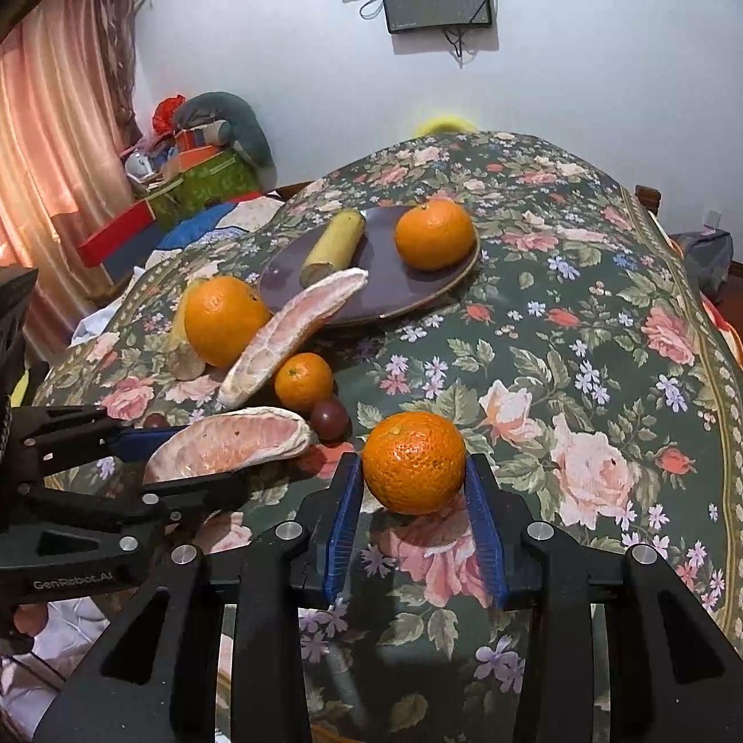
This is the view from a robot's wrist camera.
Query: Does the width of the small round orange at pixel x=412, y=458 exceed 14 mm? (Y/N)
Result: Y.
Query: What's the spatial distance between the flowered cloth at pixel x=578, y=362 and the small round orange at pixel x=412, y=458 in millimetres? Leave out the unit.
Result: 143
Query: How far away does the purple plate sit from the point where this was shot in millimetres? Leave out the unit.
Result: 266
